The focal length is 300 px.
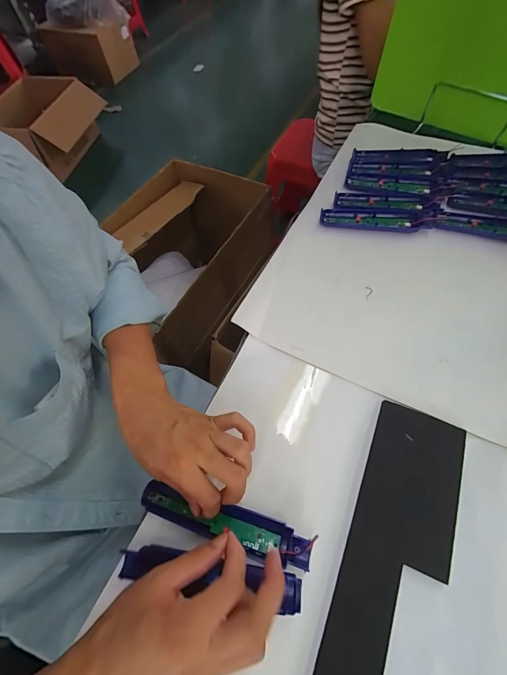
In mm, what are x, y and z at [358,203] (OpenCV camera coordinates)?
(180, -229, 518)

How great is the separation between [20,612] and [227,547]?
1.097ft

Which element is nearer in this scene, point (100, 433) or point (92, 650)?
point (92, 650)

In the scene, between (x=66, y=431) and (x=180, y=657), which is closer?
(x=180, y=657)

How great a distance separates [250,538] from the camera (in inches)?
11.77

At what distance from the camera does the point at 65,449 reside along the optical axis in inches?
12.33

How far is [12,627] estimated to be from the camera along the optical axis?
1.221 ft

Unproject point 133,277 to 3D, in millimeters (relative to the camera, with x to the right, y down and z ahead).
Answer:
(-154, -77, 389)

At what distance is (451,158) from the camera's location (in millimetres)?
564

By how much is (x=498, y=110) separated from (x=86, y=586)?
1.04m

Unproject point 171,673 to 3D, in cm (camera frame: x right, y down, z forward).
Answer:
(-5.5, 22.7, 20.5)

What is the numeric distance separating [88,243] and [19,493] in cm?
25.0

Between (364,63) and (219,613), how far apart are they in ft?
3.60

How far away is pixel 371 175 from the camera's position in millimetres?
548

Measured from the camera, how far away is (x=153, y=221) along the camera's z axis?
0.92 metres

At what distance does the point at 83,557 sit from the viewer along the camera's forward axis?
0.40 metres

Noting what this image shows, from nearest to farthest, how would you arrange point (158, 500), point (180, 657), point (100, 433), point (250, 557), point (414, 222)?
point (180, 657)
point (250, 557)
point (158, 500)
point (100, 433)
point (414, 222)

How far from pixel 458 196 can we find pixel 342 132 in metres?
0.52

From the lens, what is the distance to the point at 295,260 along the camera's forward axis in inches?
18.36

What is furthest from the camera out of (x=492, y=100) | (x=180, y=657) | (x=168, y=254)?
(x=168, y=254)

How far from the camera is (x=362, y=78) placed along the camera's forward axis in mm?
796

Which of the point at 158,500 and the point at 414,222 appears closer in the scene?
the point at 158,500

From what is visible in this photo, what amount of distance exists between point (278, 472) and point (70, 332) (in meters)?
0.27
